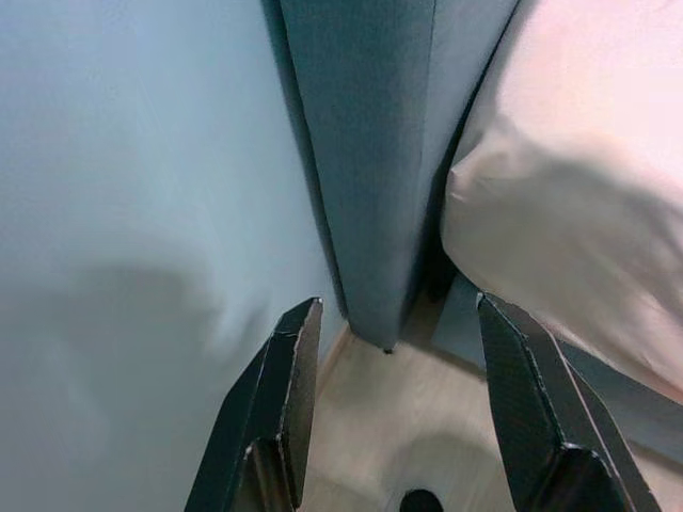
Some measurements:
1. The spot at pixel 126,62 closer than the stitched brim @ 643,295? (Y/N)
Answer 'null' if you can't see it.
null
